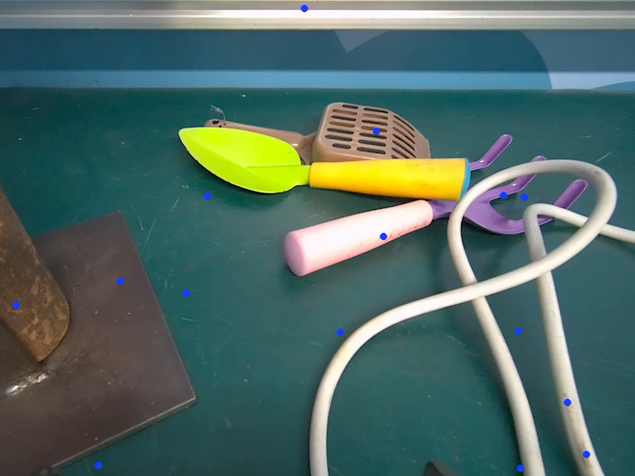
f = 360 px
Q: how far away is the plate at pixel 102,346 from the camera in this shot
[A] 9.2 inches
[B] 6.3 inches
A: B
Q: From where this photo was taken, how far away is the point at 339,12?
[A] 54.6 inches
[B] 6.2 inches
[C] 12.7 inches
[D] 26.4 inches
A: C
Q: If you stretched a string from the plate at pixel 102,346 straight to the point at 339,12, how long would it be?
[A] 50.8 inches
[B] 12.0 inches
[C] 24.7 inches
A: B
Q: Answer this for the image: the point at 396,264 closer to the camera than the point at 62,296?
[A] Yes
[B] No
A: B
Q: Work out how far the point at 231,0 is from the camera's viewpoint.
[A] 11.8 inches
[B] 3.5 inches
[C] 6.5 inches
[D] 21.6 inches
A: A
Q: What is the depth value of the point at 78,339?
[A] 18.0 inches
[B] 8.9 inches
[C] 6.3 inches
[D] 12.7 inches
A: C
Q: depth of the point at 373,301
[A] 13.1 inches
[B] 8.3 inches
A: B
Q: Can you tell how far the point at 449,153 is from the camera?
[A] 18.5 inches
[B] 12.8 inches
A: B
